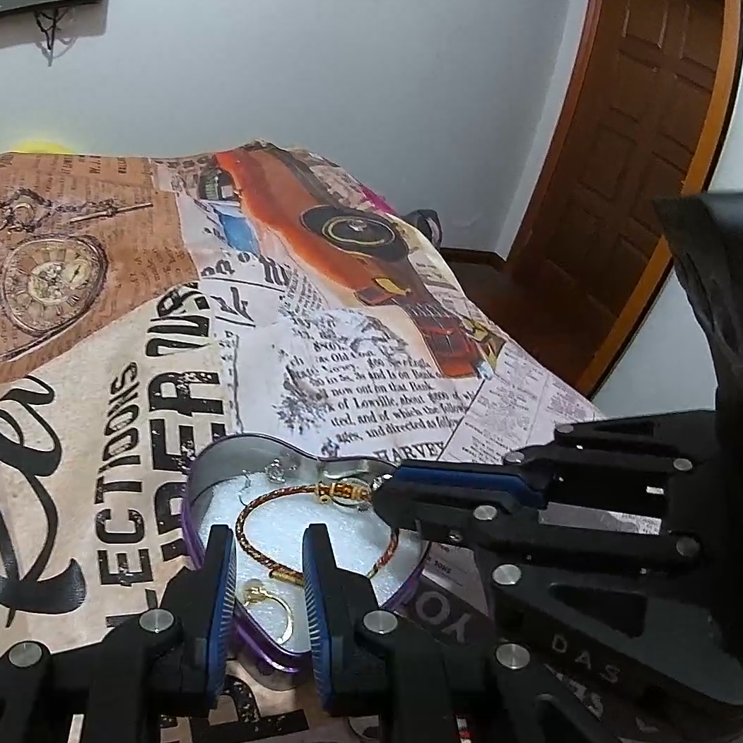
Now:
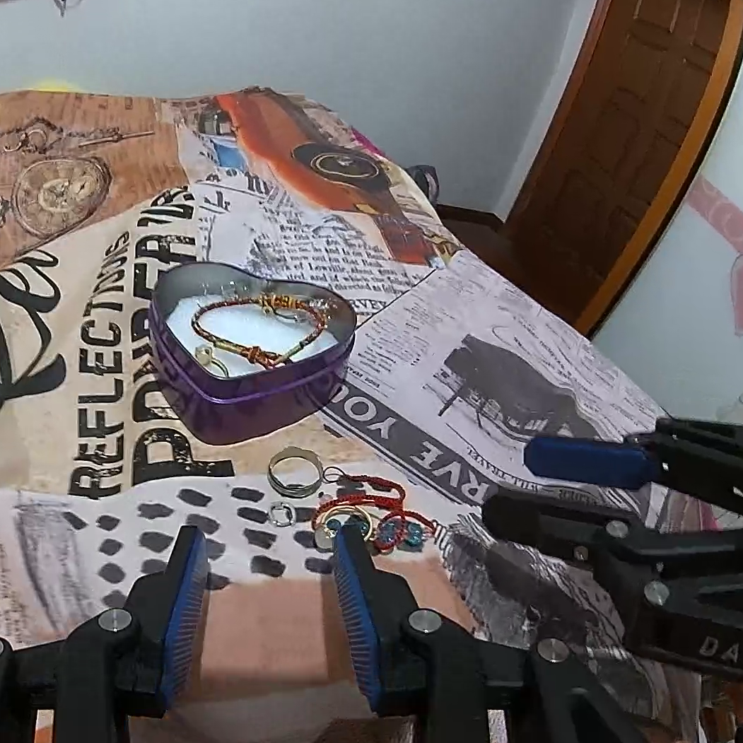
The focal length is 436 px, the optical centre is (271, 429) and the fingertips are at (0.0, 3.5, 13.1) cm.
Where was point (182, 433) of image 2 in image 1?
[241, 679]
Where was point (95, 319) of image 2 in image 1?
[110, 507]
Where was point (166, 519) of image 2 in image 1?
out of view
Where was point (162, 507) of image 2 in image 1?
out of view
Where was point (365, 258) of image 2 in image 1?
[413, 379]
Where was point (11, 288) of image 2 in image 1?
[2, 441]
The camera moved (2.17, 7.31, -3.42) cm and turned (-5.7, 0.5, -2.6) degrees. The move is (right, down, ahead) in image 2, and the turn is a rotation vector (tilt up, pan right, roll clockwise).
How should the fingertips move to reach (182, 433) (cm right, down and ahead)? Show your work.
In image 1: (241, 679)
Lens distortion: too large to triangulate
Depth by eye ≈ 17.9 cm
Right of the camera = (x - centre x) · depth / focal length = (182 - 271) · 17.9 / 436 = -3.7 cm
Down from the camera = (y - centre y) · depth / focal length = (433 - 429) · 17.9 / 436 = 0.2 cm
Offset = (right, down, depth) - fingertips = (-3.7, 0.2, 17.9) - (0.0, 3.5, 13.1) = (-3.7, -3.3, 4.8) cm
Between the fingers? no
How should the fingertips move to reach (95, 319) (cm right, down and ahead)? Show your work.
In image 1: (110, 507)
Lens distortion: too large to triangulate
Depth by eye ≈ 21.7 cm
Right of the camera ≈ -9.6 cm
Down from the camera ≈ -6.0 cm
Offset = (right, down, depth) - fingertips = (-9.6, -6.0, 21.7) - (0.0, 3.5, 13.1) = (-9.6, -9.5, 8.6) cm
Between the fingers? no
